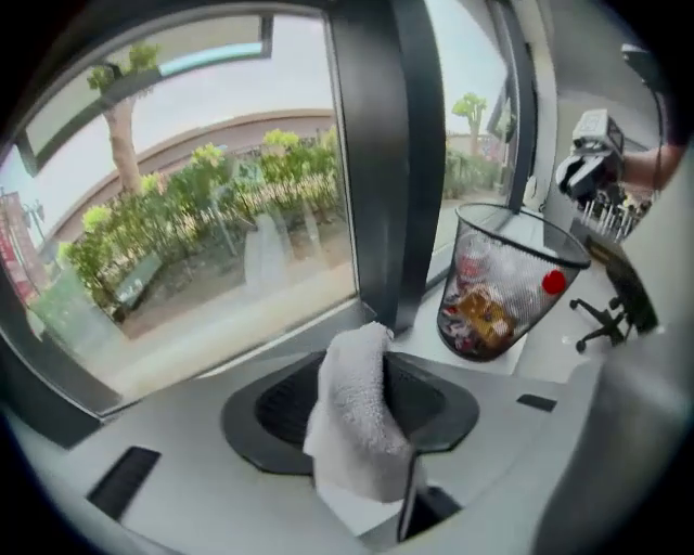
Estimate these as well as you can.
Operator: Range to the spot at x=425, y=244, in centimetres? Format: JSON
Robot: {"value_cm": 23.2}
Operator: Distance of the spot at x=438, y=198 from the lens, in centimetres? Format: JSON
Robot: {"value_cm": 19.5}
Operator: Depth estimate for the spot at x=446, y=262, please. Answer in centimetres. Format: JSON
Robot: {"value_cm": 45.0}
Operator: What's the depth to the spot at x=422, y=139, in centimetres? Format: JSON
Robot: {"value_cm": 14.5}
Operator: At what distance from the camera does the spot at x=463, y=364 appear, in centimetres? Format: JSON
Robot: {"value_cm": 25.9}
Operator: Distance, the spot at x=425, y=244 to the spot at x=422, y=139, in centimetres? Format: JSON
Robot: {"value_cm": 14.3}
